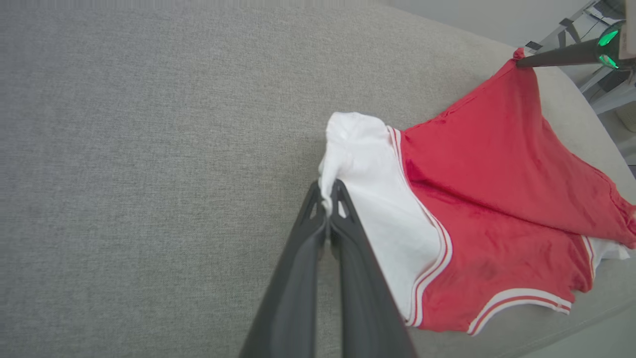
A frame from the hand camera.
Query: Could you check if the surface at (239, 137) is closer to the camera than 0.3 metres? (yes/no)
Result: yes
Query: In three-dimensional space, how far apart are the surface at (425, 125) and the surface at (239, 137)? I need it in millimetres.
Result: approximately 191 millimetres
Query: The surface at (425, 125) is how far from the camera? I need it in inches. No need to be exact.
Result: approximately 10 inches
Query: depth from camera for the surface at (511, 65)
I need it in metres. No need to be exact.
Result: approximately 0.32 metres
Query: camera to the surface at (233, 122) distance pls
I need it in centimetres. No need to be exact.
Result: approximately 20 centimetres
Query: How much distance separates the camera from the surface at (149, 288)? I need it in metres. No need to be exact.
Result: approximately 0.15 metres
